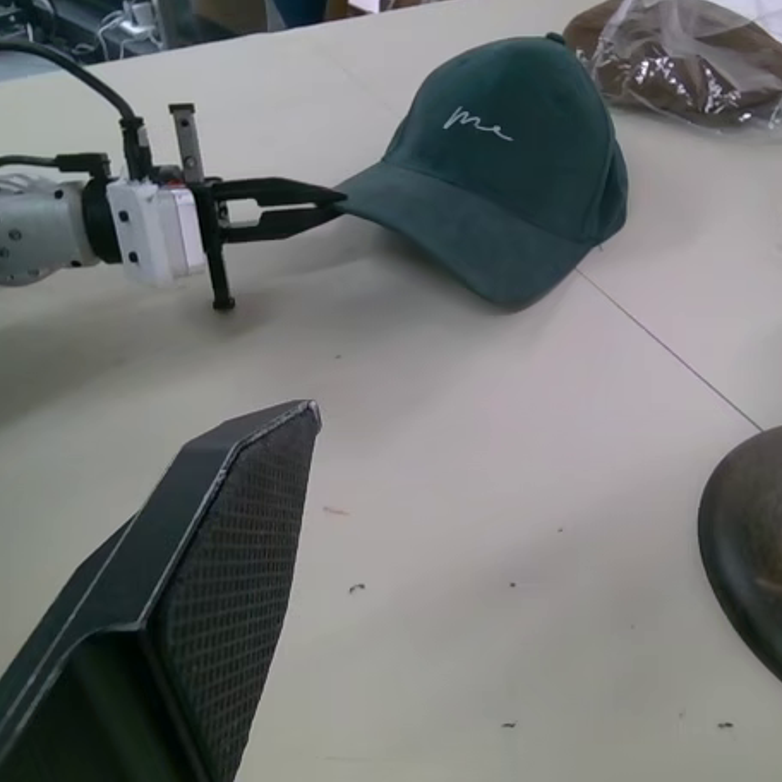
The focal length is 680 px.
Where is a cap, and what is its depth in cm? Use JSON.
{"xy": [503, 168], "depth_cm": 43.9}
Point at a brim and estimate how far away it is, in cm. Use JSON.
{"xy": [498, 254], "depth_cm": 43.0}
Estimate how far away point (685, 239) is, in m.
0.50
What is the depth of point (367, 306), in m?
0.43
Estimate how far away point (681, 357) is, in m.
0.41
